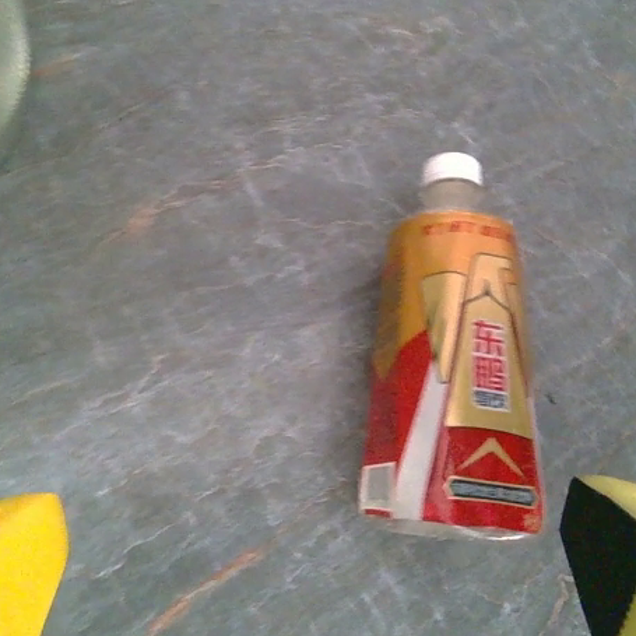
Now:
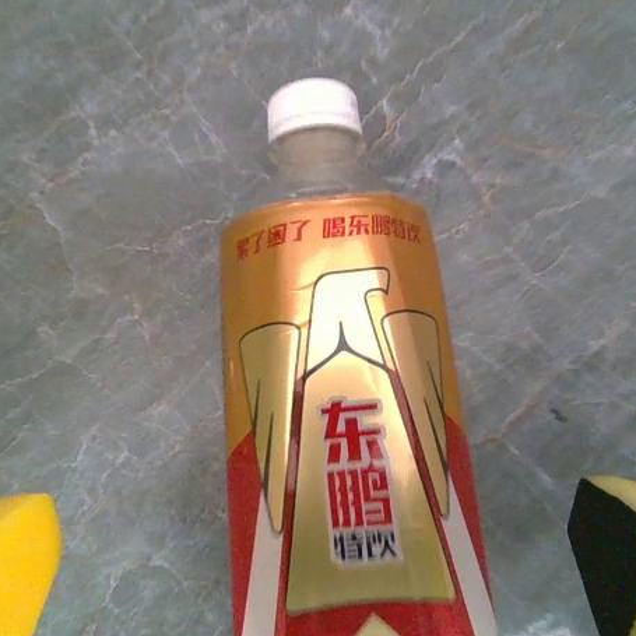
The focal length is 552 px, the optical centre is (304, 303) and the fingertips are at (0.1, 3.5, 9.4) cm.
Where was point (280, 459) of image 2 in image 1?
[449, 343]
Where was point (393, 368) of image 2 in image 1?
[511, 311]
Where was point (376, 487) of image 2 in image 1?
[498, 370]
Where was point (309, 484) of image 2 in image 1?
[463, 359]
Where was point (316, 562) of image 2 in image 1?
[463, 402]
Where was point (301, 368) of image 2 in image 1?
[464, 298]
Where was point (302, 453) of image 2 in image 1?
[461, 342]
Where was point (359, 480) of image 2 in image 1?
[489, 364]
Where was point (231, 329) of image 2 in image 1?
[413, 273]
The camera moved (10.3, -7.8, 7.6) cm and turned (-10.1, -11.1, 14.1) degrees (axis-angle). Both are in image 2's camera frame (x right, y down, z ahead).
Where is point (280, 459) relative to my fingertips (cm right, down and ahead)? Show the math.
Same point in image 1: (449, 343)
Lens distortion: small
Without the rotation = (449, 343) rotated by (10.1, 11.1, -14.1) degrees = (566, 192)
Disparity in x = 566 - 280 = 286 px
Pixels from centre = 566 - 304 = 262 px
Depth = (focal length * move right - pixels from centre * move ahead) / disparity = (552 * 10.3 - 262 * 7.6) / 286 = (5685.6 - 1991.2) / 286 = 3694.4 / 286 = 12.9 cm
Right of the camera = (x - centre x) * depth / focal length = (280 - 304) * 12.9 / 552 = -0.6 cm
Down from the camera = (y - centre y) * depth / focal length = (459 - 303) * 12.9 / 552 = 3.6 cm
From the fingertips = (right, down, depth) - fingertips = (-0.6, 3.6, 12.9) - (0.1, 3.5, 9.4) = (-0.7, 0.1, 3.5) cm
Would closing now pinch that exact spot? no
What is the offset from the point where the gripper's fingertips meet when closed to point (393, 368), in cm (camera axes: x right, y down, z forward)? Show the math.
Same point in image 1: (511, 311)
Lens distortion: small
Without the rotation = (511, 311) rotated by (10.1, 11.1, -14.1) degrees = (632, 138)
Disparity in x = 632 - 393 = 239 px
Pixels from centre = 632 - 304 = 328 px
Depth = (focal length * move right - pixels from centre * move ahead) / disparity = (552 * 10.3 - 328 * 7.6) / 239 = (5685.6 - 2492.8) / 239 = 3192.8 / 239 = 13.4 cm
Right of the camera = (x - centre x) * depth / focal length = (393 - 304) * 13.4 / 552 = 2.2 cm
Down from the camera = (y - centre y) * depth / focal length = (368 - 303) * 13.4 / 552 = 1.6 cm
From the fingertips = (right, down, depth) - fingertips = (2.2, 1.6, 13.4) - (0.1, 3.5, 9.4) = (2.1, -1.9, 4.0) cm
Would closing now pinch that exact spot? no
